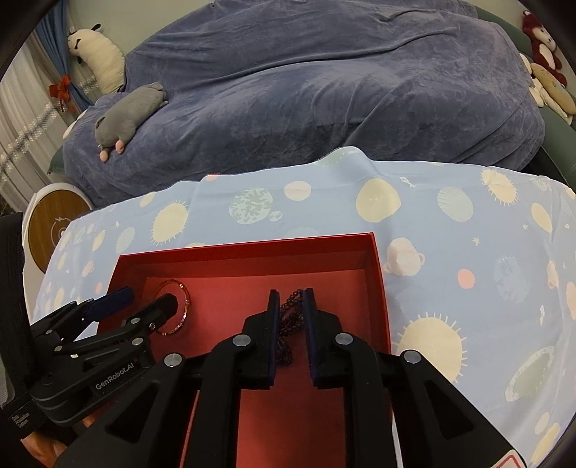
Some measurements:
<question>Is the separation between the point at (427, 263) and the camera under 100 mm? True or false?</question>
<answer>false</answer>
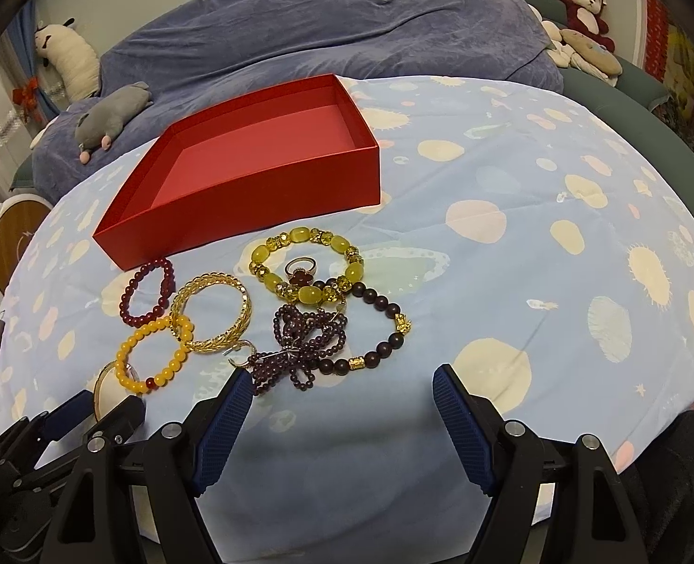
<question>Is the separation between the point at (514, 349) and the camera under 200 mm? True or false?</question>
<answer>true</answer>
